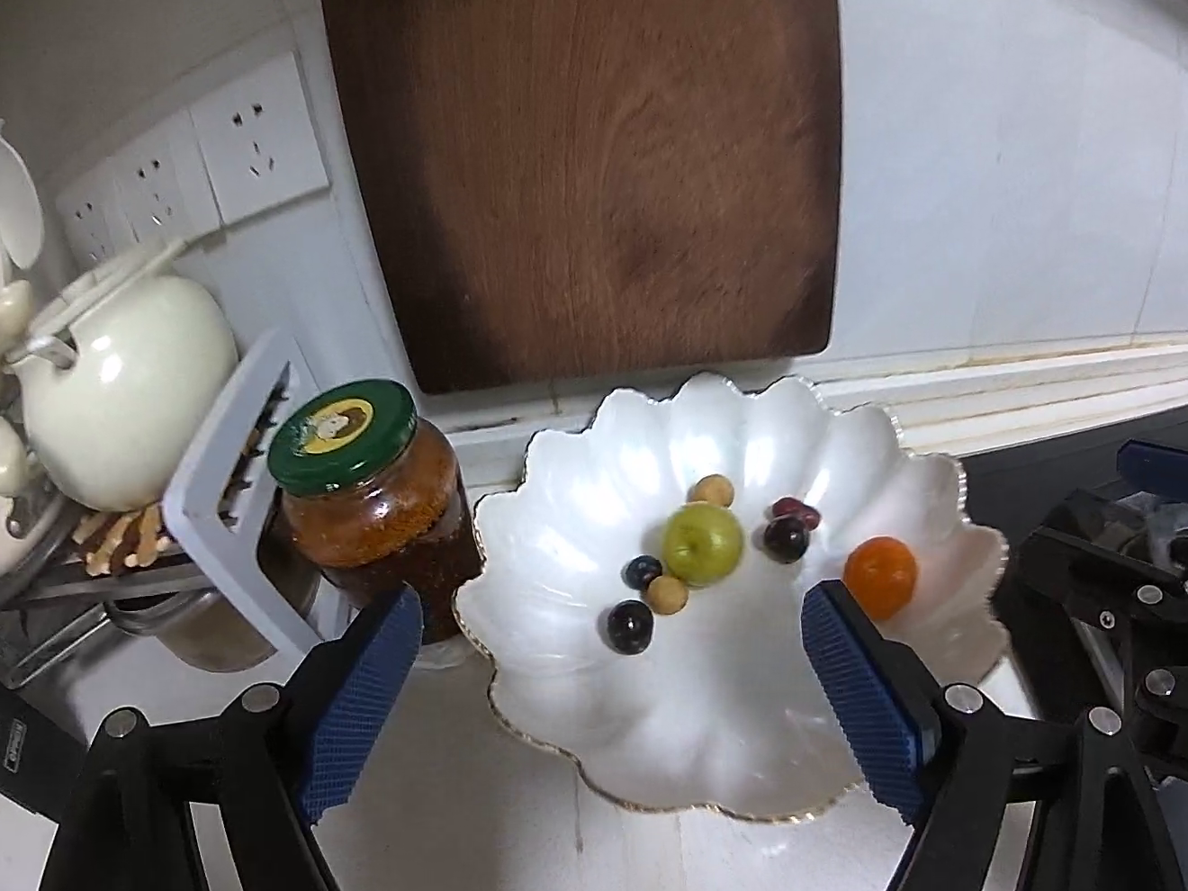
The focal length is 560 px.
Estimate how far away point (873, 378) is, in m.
0.40
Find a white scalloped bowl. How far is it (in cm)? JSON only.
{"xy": [719, 716], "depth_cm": 25.4}
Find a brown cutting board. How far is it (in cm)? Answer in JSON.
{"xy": [584, 30], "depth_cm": 21.9}
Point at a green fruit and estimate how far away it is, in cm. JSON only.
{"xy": [705, 534], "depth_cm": 29.4}
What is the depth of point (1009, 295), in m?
0.35
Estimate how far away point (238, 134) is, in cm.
24.4
